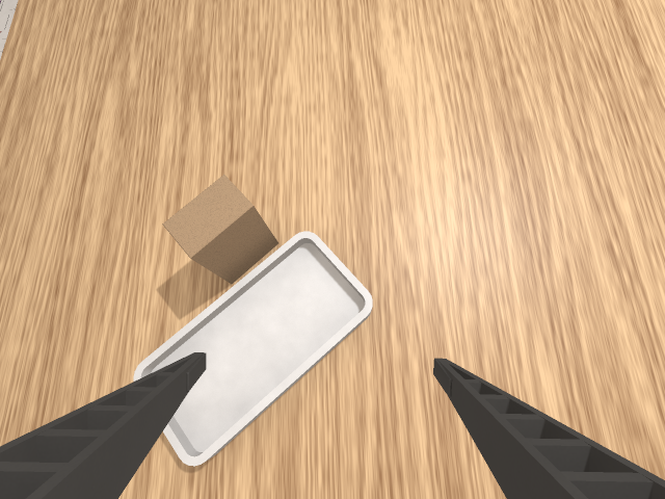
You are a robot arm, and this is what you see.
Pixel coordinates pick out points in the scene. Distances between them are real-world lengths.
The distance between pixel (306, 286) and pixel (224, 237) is 126 millimeters.
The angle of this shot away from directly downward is 18°.
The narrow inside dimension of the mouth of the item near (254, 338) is 116 millimeters.
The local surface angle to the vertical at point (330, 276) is 89°.
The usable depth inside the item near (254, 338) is 20 millimeters.
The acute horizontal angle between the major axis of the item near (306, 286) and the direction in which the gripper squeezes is 42°.
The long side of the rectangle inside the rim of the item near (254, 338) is 254 millimeters.
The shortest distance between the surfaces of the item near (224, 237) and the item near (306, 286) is 14 millimeters.
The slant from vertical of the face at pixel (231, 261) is 0°.
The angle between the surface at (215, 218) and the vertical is 90°.
